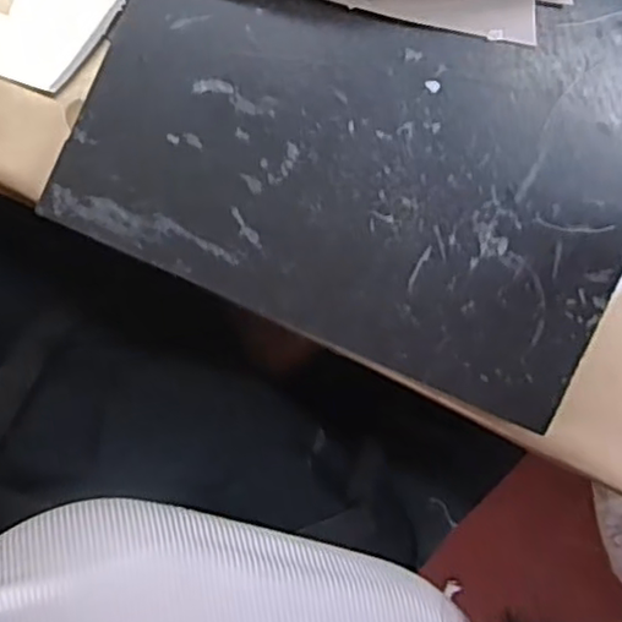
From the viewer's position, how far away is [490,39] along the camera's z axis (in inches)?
15.92

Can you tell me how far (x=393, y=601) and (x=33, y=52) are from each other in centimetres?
31.5

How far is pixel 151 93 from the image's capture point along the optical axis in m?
0.38

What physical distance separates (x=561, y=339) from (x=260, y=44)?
9.06 inches

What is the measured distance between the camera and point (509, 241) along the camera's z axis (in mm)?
429

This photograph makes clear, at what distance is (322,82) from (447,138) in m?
0.07

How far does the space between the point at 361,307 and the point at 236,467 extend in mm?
122

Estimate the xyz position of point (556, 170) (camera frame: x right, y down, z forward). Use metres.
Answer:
(0.131, -0.077, 0.427)

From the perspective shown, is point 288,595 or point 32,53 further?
point 32,53

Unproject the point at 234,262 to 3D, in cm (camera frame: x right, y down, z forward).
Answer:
(-4.1, -2.6, 40.4)

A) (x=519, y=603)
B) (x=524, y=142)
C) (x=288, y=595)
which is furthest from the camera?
(x=519, y=603)

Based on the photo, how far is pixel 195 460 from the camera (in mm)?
448

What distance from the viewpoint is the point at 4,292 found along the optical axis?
1.633 feet

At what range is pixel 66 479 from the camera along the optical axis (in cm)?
43.2

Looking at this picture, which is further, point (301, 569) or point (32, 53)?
point (32, 53)

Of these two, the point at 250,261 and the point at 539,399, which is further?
the point at 539,399

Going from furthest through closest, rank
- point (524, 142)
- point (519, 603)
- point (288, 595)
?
point (519, 603) > point (524, 142) > point (288, 595)

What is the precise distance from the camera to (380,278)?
1.376ft

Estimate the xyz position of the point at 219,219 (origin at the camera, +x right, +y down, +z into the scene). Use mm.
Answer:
(-48, -49, 399)

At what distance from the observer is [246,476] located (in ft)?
1.49

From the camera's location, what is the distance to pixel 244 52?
0.39m

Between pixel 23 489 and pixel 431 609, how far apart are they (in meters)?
0.23

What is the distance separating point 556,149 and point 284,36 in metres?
0.16
